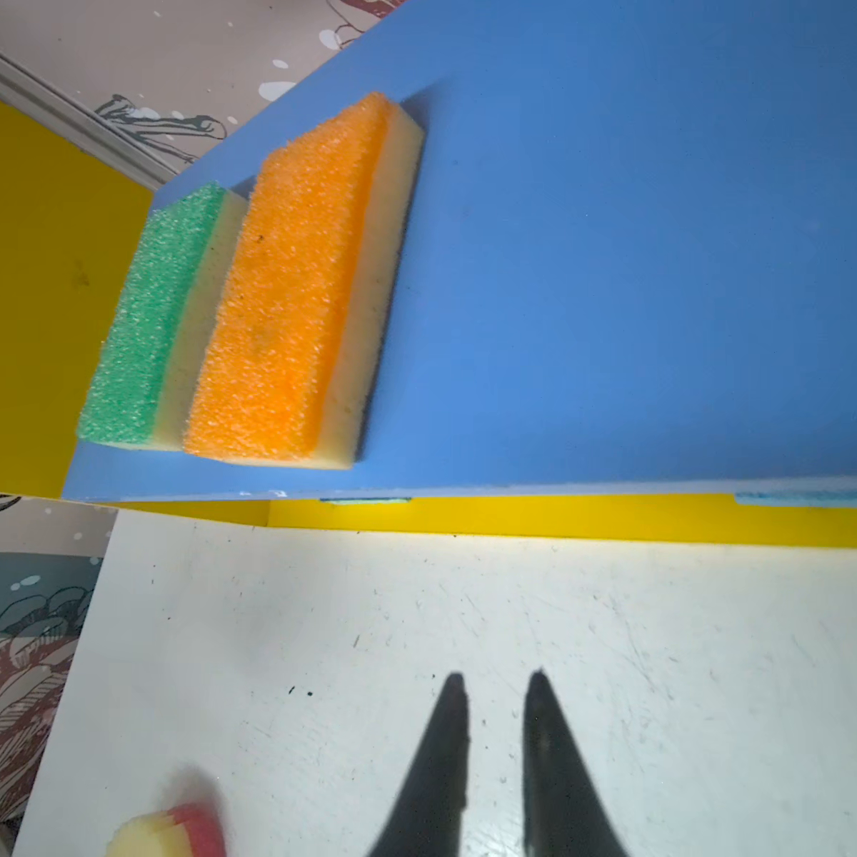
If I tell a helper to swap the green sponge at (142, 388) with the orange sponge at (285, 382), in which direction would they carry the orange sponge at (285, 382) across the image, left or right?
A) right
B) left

B) left

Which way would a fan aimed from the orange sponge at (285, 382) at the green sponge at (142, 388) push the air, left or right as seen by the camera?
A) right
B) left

B) left

